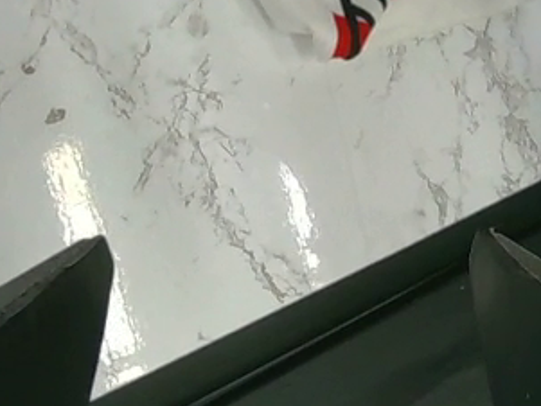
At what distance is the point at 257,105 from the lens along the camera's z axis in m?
0.403

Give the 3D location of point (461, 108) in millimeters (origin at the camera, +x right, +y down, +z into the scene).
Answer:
(136, -68, 495)

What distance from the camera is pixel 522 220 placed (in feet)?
1.774

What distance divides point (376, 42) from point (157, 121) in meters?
0.164

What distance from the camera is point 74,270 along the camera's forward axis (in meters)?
0.126

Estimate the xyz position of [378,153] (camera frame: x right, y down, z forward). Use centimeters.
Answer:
(7.0, -3.2, 45.4)

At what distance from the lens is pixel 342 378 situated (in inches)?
17.21

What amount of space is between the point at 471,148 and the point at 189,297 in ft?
0.791

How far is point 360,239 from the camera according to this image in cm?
44.6

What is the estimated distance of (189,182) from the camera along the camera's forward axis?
38.0 centimetres

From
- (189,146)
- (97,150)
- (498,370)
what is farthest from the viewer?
(189,146)

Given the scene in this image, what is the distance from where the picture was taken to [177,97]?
374 millimetres

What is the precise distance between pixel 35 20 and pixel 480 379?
1.245ft

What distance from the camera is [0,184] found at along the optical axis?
327 mm

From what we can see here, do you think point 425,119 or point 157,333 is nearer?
point 157,333

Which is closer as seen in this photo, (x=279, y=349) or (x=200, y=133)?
(x=200, y=133)

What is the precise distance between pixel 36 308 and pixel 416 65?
402mm

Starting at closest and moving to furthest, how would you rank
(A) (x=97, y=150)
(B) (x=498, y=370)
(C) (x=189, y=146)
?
(B) (x=498, y=370) < (A) (x=97, y=150) < (C) (x=189, y=146)

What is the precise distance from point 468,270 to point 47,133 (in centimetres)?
30.8

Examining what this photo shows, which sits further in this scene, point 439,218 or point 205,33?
point 439,218

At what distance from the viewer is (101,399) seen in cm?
35.9

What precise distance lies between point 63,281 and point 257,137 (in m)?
0.289

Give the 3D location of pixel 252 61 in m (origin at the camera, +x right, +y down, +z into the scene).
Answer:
(-0.010, -0.081, 0.399)
